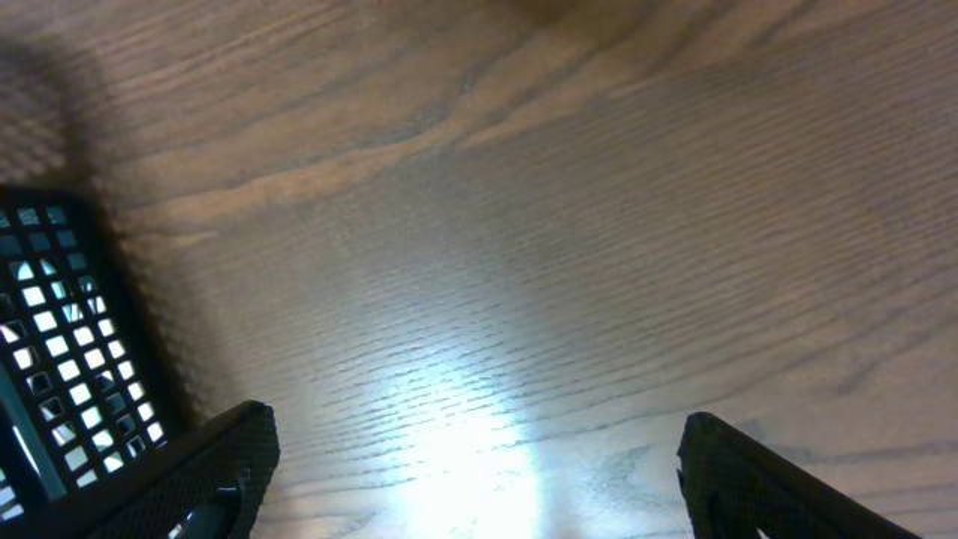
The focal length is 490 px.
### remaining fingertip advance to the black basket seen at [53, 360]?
I'd say 10.5 centimeters.

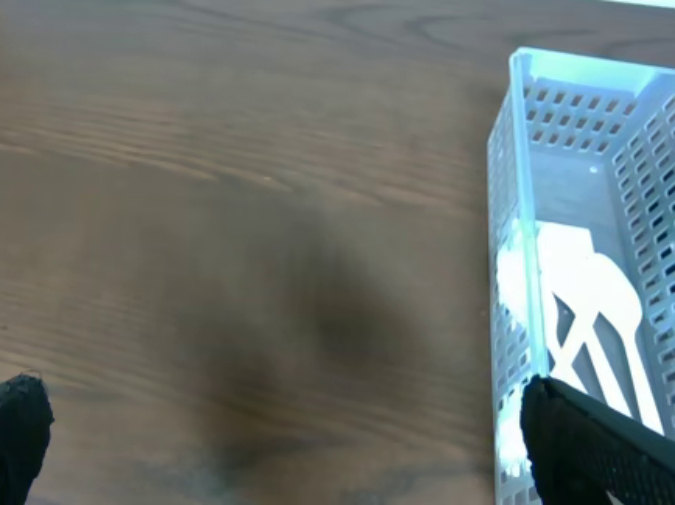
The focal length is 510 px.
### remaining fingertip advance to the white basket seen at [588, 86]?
I'd say 32.4 centimeters.

